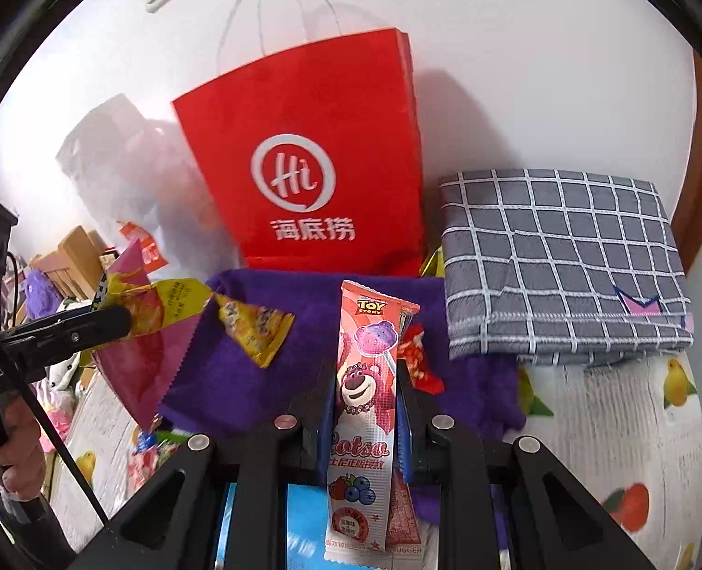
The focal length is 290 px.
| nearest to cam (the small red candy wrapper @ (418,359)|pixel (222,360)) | the small red candy wrapper @ (418,359) |
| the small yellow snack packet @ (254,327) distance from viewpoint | 11.2in |
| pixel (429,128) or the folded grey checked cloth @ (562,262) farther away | pixel (429,128) |
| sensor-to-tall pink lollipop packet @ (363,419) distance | 3.6in |
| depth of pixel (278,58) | 6.7in |
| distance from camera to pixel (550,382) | 8.2in |
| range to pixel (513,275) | 9.3in |
